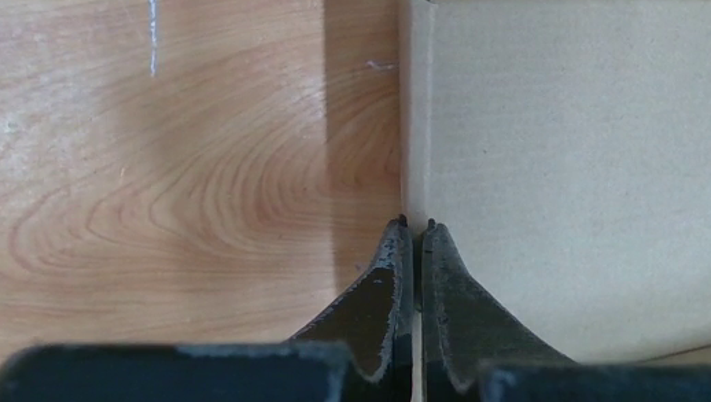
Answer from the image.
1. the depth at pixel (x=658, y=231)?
18.5 centimeters
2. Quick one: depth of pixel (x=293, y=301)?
17.2 centimeters
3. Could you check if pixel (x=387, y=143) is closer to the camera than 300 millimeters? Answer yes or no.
yes
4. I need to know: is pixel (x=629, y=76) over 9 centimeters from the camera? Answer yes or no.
yes
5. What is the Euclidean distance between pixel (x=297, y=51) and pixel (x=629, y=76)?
9.8 centimeters
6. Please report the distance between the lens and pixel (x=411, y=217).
14.5 centimeters
